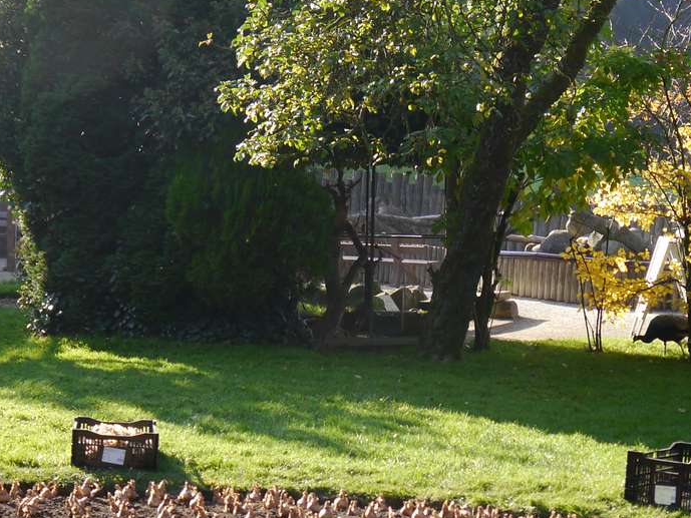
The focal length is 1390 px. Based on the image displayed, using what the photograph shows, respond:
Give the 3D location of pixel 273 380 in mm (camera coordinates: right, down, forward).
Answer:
(-626, 1060, 12138)

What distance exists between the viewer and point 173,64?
47.0 ft

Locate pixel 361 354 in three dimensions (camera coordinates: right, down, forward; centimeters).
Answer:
(17, 99, 1441)

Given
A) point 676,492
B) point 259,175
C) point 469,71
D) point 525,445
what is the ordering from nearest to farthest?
point 676,492, point 525,445, point 469,71, point 259,175

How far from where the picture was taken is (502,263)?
2446 cm

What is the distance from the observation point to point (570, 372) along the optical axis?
13.6 meters

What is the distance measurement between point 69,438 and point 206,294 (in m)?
5.36

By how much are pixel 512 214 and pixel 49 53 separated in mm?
5096

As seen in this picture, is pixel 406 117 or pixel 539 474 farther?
pixel 406 117

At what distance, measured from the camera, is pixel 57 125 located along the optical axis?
14593 millimetres

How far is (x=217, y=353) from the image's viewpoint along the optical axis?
545 inches

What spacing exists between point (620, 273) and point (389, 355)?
2650mm

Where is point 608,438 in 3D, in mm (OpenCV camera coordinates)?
(1904, 1297, 9890)

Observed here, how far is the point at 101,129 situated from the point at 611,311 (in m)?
5.68

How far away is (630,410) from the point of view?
1127 cm

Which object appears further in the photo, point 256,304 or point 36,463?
point 256,304

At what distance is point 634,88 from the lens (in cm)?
1399

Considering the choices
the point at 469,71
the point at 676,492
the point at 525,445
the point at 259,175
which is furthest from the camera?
the point at 259,175

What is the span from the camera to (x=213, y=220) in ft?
46.4

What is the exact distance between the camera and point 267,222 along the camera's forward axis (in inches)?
555

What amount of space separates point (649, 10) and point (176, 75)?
21.0 meters

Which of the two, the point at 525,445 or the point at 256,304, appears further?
the point at 256,304

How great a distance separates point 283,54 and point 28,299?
4854mm
